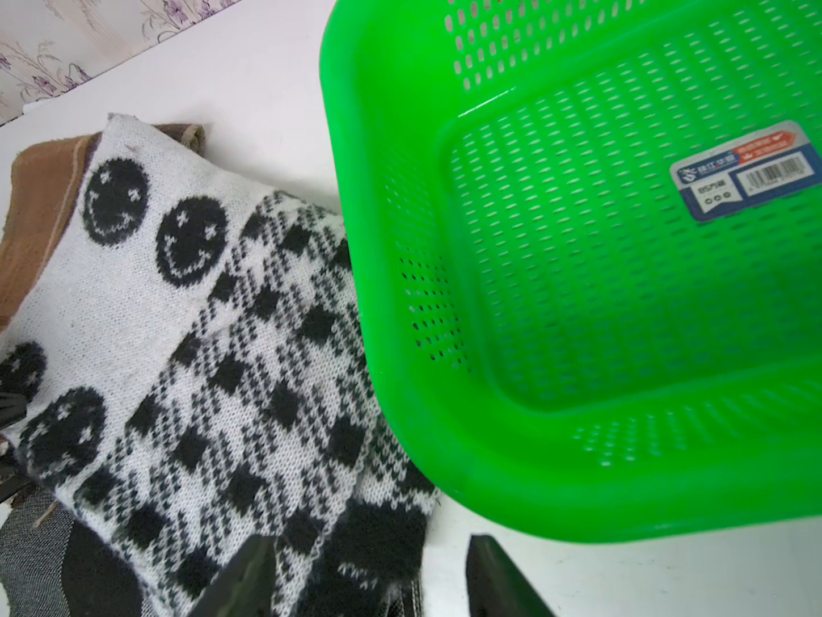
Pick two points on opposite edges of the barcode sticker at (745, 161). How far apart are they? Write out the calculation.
True size: about 3.5 cm
Edge pixels: (737, 138), (760, 204)
Apparent size = sqrt((760 - 737)^2 + (204 - 138)^2) = 70 px
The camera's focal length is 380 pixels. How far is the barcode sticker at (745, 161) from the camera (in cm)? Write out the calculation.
Distance = focal length * true size / apparent size = 380 * 3.5 / 70 = 19.0 cm
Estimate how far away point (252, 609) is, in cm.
8.3
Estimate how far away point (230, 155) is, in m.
0.342
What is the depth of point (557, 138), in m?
0.235
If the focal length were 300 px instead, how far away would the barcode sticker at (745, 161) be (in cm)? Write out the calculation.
Distance = focal length * true size / apparent size = 300 * 3.5 / 70 = 15.0 cm
